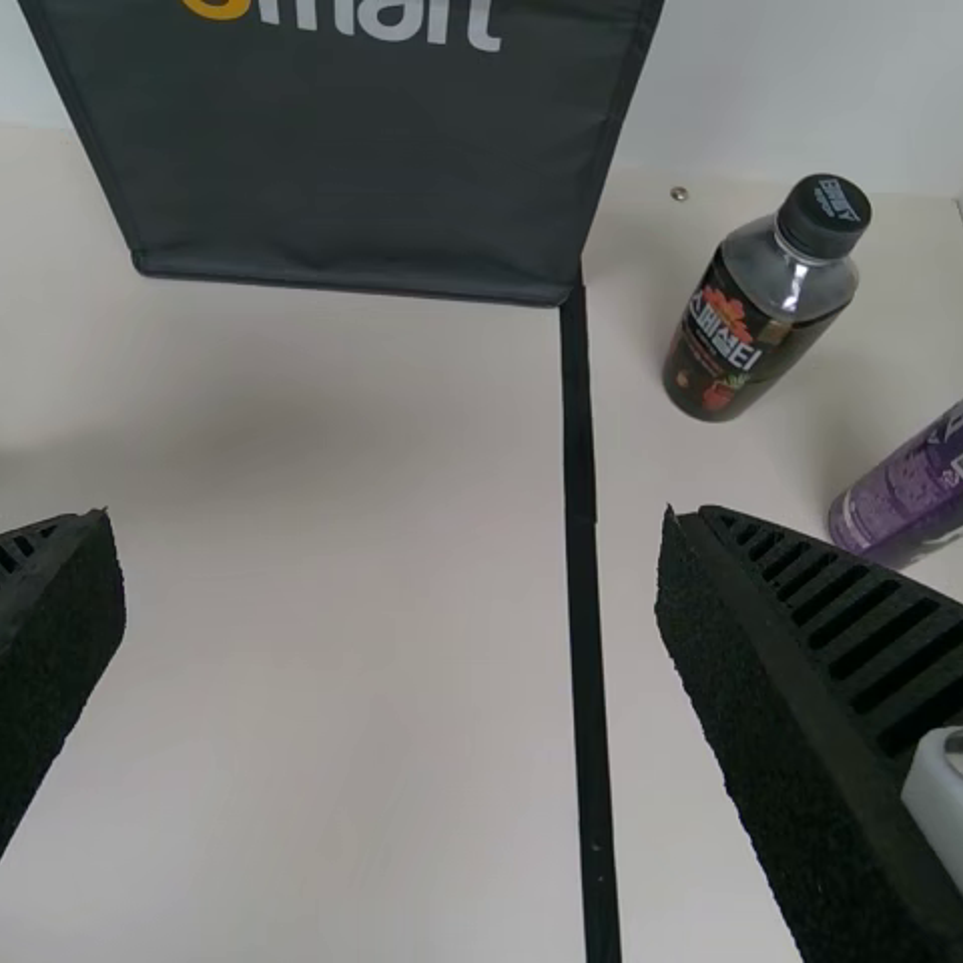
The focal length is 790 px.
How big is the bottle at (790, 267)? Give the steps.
Real span ≈ 16.5 cm
Edges: (670, 398), (860, 191)
Span in the image = sqrt((860 - 670)^2 + (398 - 191)^2) = 281 px
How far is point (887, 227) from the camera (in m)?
0.60
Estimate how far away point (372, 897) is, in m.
0.38
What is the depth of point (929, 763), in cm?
6.1
